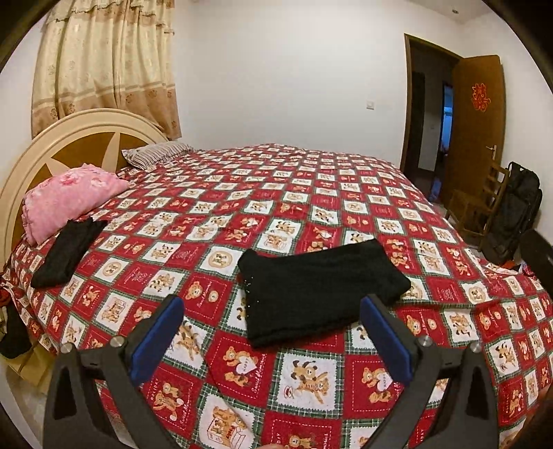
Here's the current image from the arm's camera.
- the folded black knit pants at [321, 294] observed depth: 0.314 m
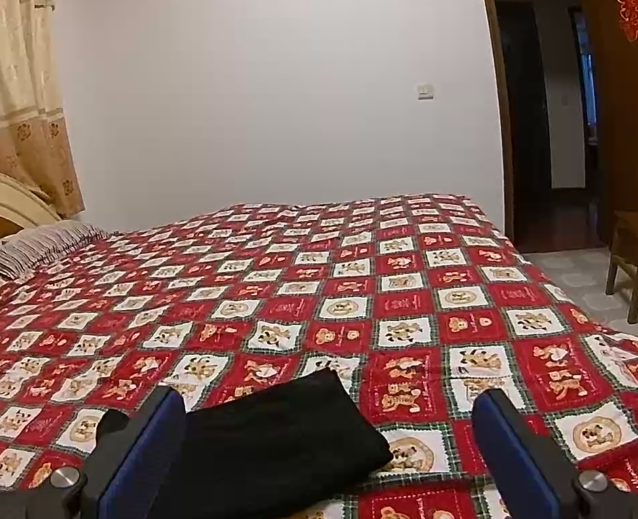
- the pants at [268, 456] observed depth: 0.344 m
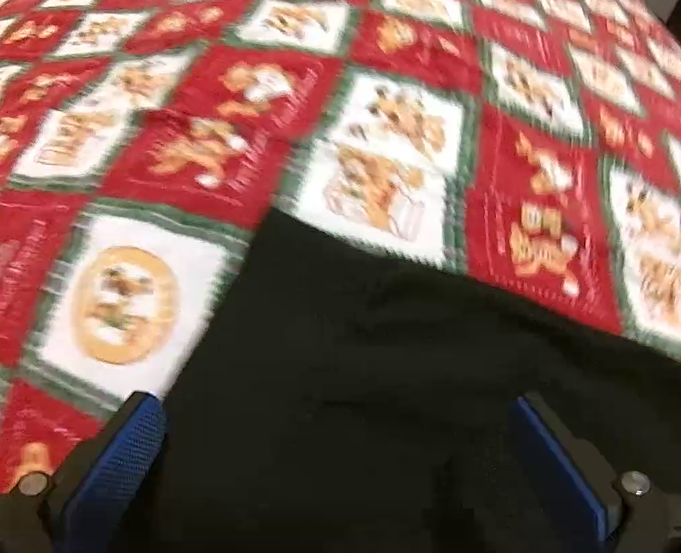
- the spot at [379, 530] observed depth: 0.125 m
